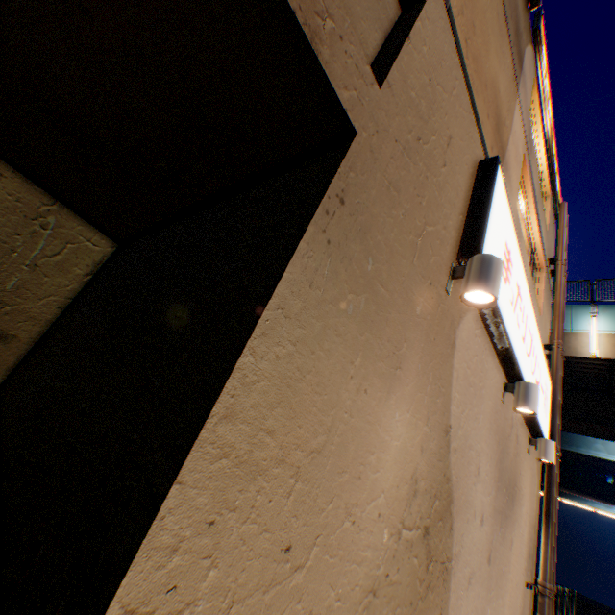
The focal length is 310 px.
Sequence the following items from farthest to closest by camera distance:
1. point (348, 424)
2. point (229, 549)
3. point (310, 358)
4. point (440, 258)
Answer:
point (440, 258) > point (348, 424) > point (310, 358) > point (229, 549)

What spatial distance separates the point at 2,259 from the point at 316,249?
4590 mm

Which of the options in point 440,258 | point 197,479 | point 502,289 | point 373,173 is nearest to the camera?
point 197,479

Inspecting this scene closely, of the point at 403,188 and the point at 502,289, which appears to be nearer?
the point at 403,188

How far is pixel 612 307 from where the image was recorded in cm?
1282

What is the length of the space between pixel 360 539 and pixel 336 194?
199 centimetres

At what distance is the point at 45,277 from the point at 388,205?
15.3ft

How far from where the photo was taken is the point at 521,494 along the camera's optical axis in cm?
558

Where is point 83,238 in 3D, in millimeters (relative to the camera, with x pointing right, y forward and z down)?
(-3304, 4527, -1012)

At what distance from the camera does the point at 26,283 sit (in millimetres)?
4070

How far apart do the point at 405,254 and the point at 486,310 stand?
1790 millimetres

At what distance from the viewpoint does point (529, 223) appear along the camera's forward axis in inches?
292

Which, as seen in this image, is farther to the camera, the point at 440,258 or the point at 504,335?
the point at 504,335

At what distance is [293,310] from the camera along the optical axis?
4.67 feet

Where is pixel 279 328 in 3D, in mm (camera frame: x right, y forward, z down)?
(-125, 1358, 91)

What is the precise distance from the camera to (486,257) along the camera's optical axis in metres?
2.70

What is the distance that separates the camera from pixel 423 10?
2562 millimetres

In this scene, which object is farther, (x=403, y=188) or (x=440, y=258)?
(x=440, y=258)

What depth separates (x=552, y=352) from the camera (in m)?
7.68

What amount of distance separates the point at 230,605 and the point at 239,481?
450 millimetres

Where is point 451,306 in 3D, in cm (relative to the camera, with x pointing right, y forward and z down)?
(139, 298, -1)

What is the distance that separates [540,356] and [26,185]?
8.82m

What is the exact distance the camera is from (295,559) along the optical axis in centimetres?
142
